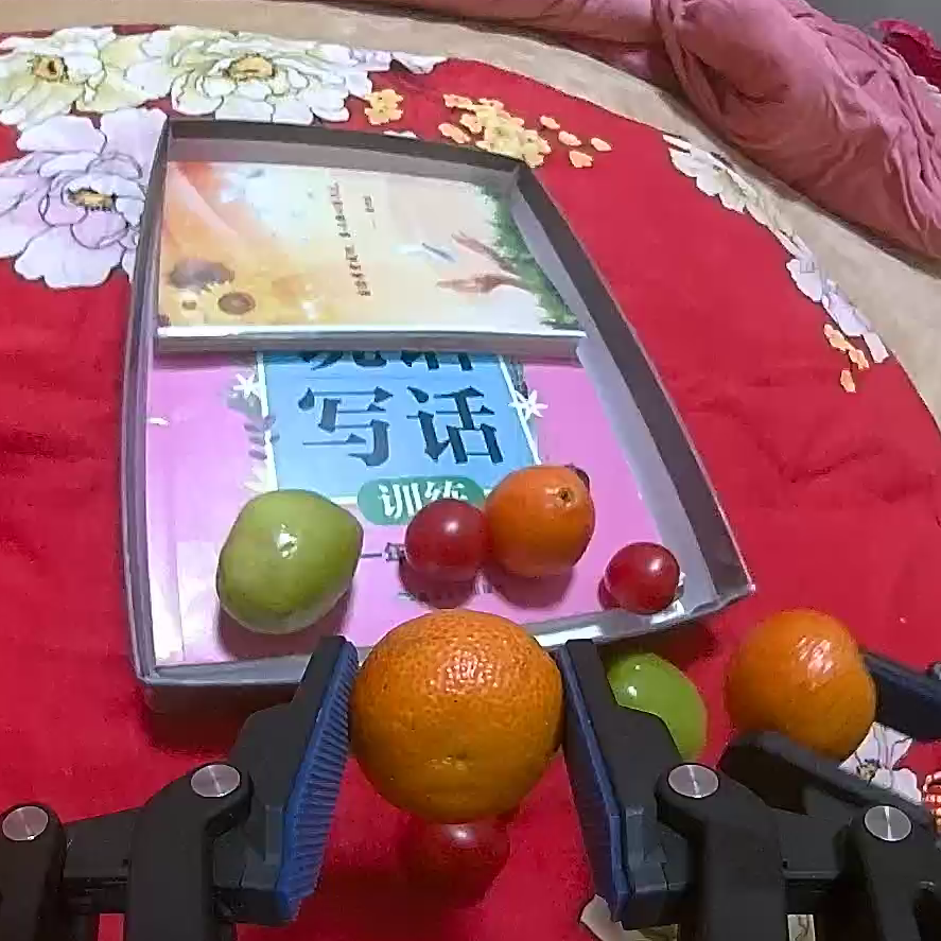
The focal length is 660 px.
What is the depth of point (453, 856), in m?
0.176
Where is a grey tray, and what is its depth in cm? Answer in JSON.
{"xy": [678, 441], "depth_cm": 28.7}
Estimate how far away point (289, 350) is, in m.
0.269
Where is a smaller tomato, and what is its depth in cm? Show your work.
Location: (641, 576)
Edge pixels: (605, 572), (682, 584)
Size in the image = √((682 − 605)² + (584 − 572)²) = 78 px
Actual size ≈ 3.1 cm
Distance = focal length × actual size / size in the image = 660 × 3.1 / 78 = 26.2 cm
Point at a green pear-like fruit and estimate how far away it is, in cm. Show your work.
Location: (288, 560)
Edge pixels: (267, 636), (308, 491)
Size in the image = √((308 − 267)² + (636 − 491)²) = 151 px
Actual size ≈ 4.5 cm
Distance = focal length × actual size / size in the image = 660 × 4.5 / 151 = 19.7 cm
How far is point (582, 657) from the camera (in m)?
0.111
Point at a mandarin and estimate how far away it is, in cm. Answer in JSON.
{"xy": [457, 714], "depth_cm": 9.9}
